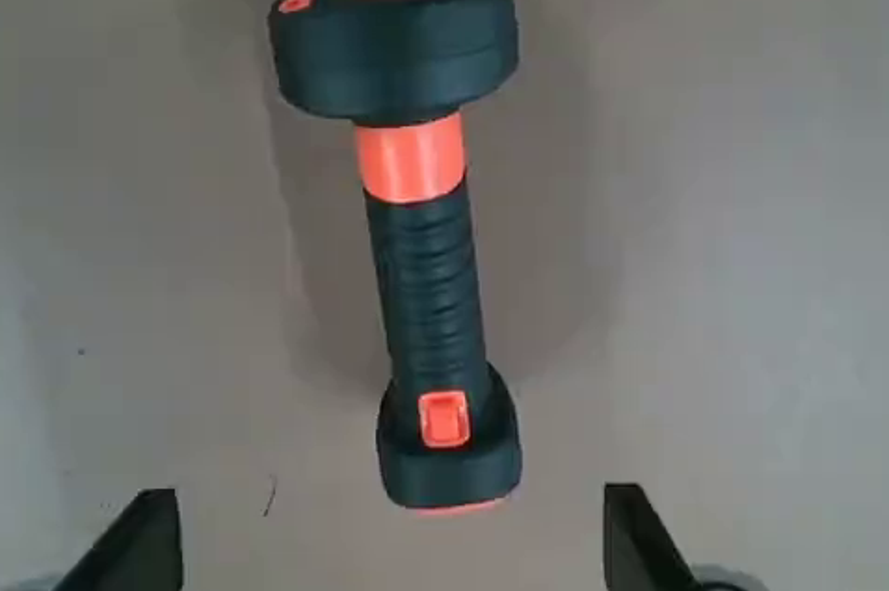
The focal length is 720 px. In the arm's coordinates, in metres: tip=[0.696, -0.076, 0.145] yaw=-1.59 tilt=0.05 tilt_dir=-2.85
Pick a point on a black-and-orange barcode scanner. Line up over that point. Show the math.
Black-and-orange barcode scanner: at (391, 17)
Going straight down, the gripper lands at: (407, 378)
Gap right in the image: about -0.001 m
Gap up in the image: about 0.105 m
Image right, in the arm's axes = (cos(yaw), sin(yaw)) = (cos(-1.59), sin(-1.59)) = (-0.019, -1.000)
Image up, in the arm's axes = (-sin(yaw), cos(yaw)) = (1.000, -0.019)
Move = gap right * image right + gap up * image up = -0.001 * (-0.019, -1.000) + 0.105 * (1.000, -0.019) = (0.105, -0.001) m
New position = tip + move = (0.696, -0.076) + (0.105, -0.001) = (0.801, -0.077) m
Length of the move = sqrt(0.105^2 + (-0.001)^2) = 0.105 m
Lined up already (within 0.02 m)? 0.105 >= 0.02, so no
